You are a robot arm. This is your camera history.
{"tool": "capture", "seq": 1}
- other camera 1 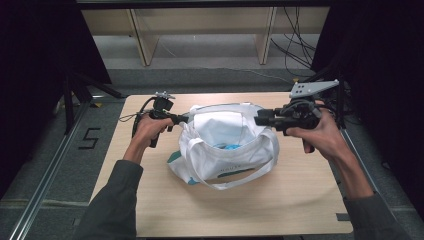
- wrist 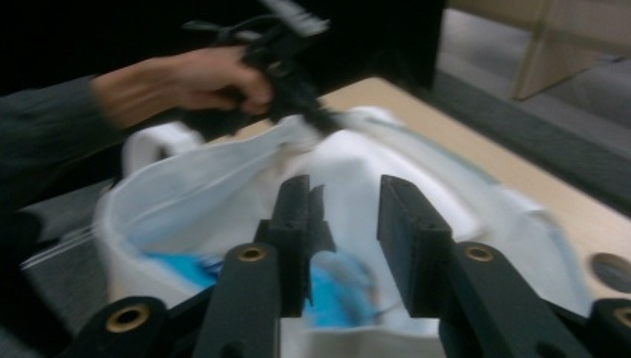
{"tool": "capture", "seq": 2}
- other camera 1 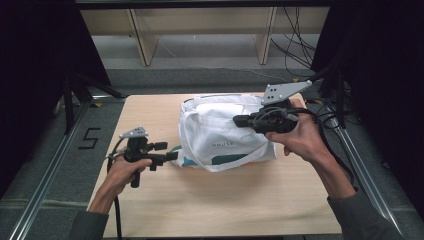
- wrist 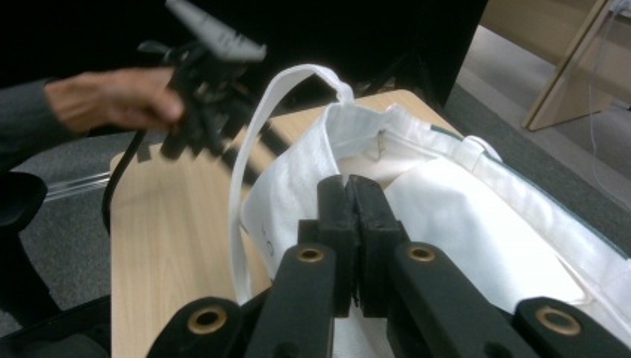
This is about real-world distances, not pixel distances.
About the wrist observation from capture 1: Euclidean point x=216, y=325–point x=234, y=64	31 cm
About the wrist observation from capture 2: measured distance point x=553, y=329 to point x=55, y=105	42 cm
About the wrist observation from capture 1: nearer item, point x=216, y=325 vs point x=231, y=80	point x=216, y=325
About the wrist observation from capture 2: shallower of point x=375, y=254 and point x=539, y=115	point x=375, y=254
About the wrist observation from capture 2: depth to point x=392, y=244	8 cm
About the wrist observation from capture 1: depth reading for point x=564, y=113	158 cm
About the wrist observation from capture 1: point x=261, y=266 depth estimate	6 cm
